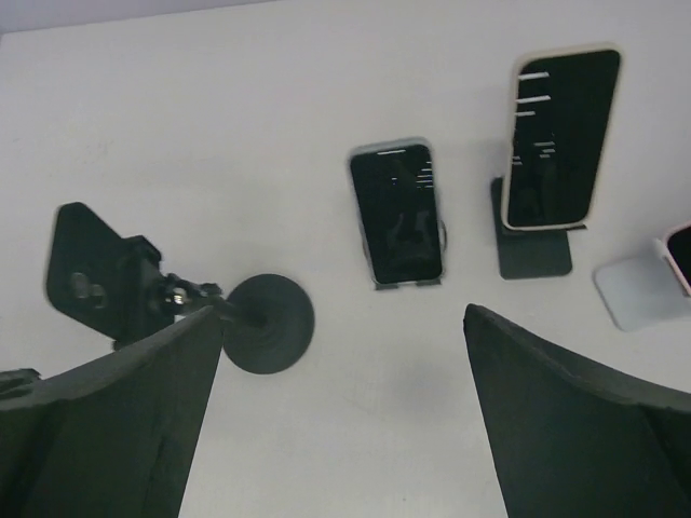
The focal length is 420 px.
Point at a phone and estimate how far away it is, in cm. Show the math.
Location: (392, 173)
Opposite edges: (359, 218), (437, 207)
Span in the image = √((437 - 359)² + (218 - 207)²) = 79 px
Physical span ≈ 7.1 cm
Distance = focal length · physical span / span in the image = 420 · 7.1 / 79 = 37.7 cm
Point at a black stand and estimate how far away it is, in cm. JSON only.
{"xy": [106, 283], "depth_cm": 28.2}
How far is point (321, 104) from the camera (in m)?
0.545
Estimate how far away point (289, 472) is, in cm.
43.3
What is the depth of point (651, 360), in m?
0.392
